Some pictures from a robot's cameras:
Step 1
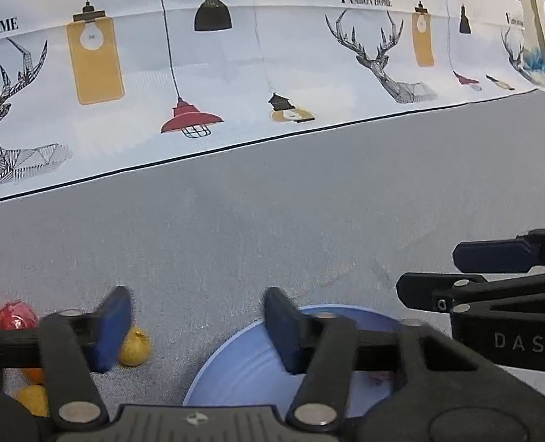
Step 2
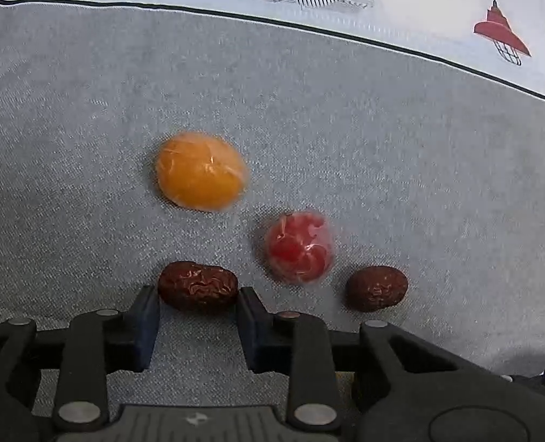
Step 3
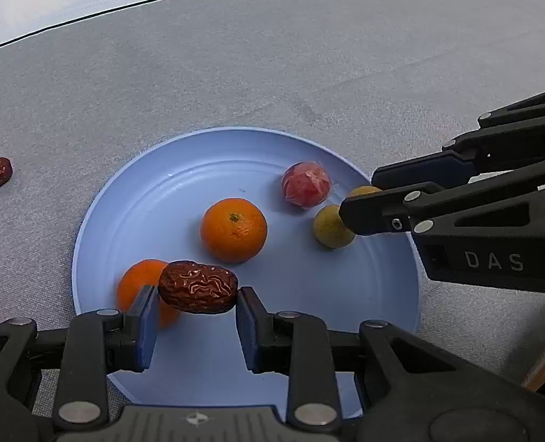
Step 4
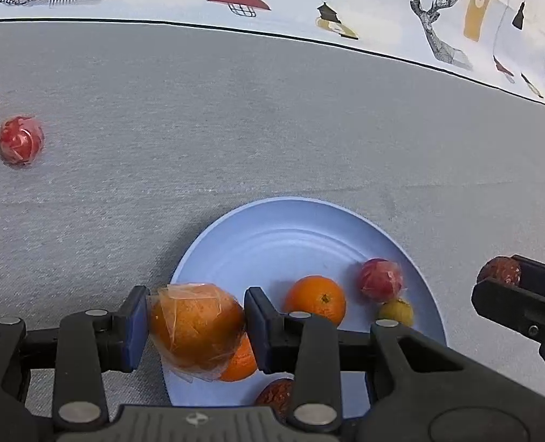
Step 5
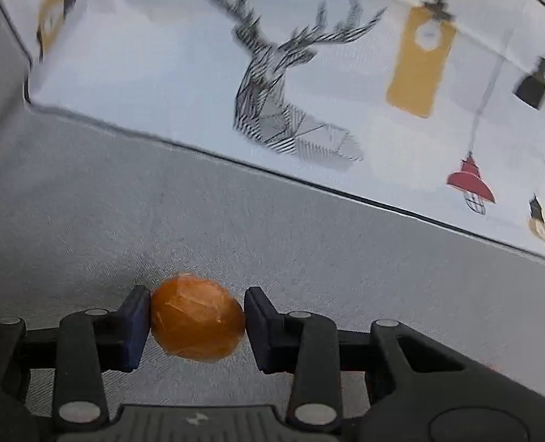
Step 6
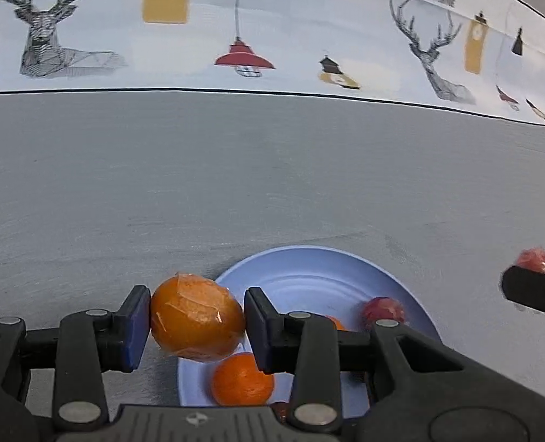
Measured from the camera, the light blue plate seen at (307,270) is thirty centimetres away.
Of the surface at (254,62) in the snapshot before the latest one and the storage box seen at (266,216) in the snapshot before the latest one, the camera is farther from the surface at (254,62) in the snapshot before the latest one.
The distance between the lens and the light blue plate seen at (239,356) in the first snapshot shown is twenty-five centimetres.
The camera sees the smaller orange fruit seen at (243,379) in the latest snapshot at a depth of twenty-two centimetres.
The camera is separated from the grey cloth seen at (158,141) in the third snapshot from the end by twenty-eight centimetres.
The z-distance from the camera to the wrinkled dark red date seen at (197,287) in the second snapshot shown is fifteen centimetres.
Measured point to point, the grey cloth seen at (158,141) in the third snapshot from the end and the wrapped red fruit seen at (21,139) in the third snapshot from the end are ten centimetres apart.
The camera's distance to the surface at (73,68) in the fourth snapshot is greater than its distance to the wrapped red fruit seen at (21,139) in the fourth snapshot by seven centimetres.
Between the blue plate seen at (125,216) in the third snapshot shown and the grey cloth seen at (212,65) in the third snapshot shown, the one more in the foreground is the blue plate.
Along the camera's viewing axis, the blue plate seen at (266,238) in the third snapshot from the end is twenty-seven centimetres out.
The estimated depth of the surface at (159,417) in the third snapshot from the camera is six centimetres.
